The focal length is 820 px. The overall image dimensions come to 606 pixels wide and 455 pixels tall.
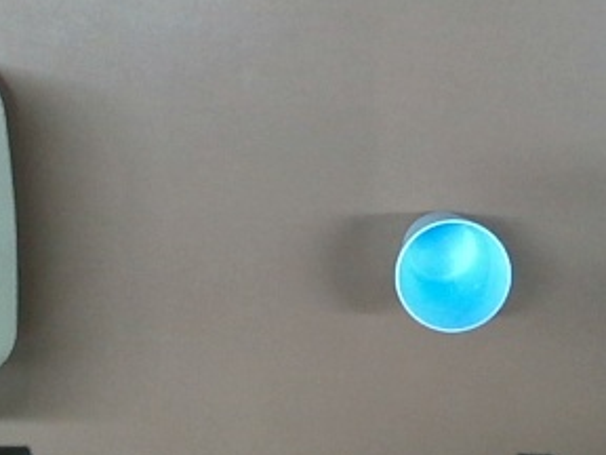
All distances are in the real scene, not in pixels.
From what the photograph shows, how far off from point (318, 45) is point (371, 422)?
11.73 inches

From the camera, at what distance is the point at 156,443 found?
0.671 m

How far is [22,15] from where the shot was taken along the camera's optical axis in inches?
23.87

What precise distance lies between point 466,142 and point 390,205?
7.4 centimetres

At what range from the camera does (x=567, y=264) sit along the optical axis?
620mm

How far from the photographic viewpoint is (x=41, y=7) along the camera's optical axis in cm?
60.4

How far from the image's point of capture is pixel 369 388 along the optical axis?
2.133 feet

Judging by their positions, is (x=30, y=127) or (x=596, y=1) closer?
(x=596, y=1)

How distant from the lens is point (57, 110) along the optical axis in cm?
61.9

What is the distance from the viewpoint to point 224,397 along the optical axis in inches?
25.94

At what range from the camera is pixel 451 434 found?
654 millimetres

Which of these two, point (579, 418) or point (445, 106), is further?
point (579, 418)

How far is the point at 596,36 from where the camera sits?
0.584 meters

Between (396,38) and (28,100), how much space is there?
281mm

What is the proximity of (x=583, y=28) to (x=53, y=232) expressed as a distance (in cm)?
42.9

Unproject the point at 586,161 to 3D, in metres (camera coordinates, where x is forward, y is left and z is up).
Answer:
(0.603, -0.212, 0.050)

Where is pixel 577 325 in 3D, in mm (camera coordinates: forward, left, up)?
(629, -213, -76)

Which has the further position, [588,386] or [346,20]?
[588,386]

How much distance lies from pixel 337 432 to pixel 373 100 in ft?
0.872

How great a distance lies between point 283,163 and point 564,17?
9.18 inches

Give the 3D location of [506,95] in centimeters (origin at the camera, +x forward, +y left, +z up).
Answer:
(59.6, -15.1, 9.8)
